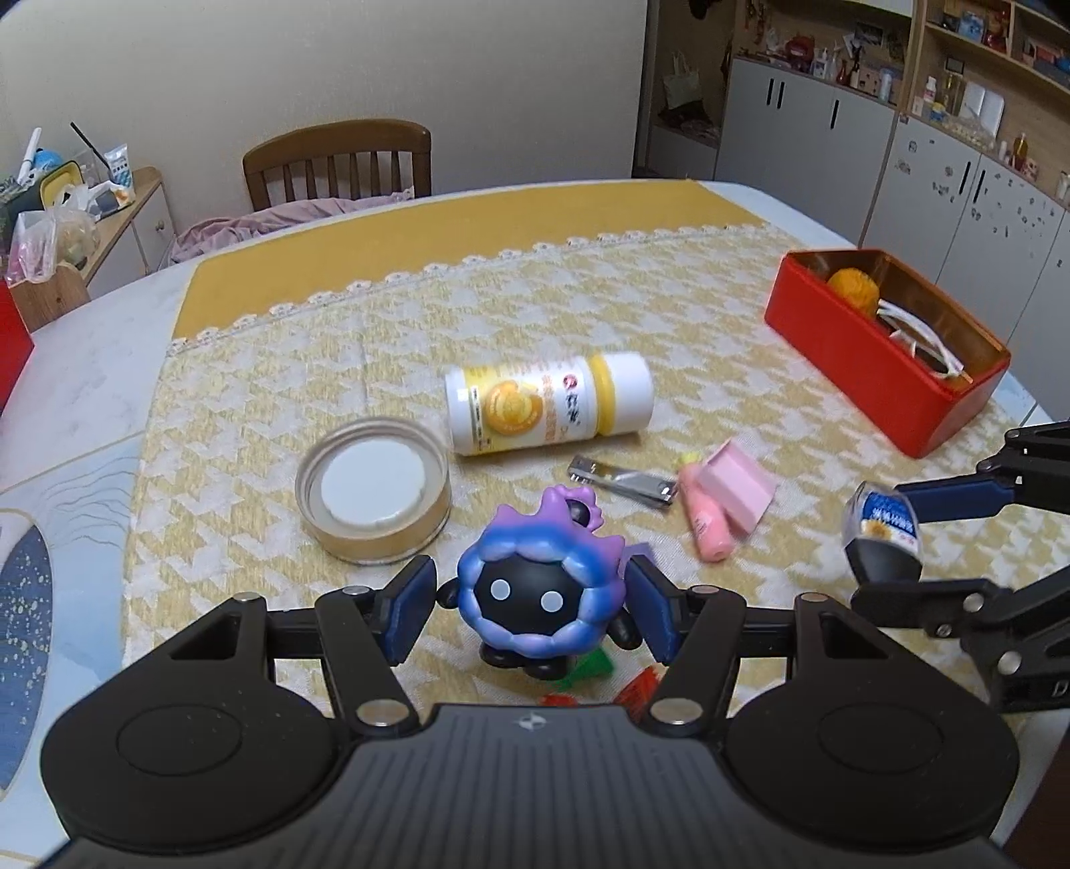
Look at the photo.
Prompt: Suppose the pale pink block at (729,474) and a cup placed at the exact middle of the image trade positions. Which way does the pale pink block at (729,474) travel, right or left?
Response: left

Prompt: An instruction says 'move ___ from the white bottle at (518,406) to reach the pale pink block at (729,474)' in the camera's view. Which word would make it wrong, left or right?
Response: left

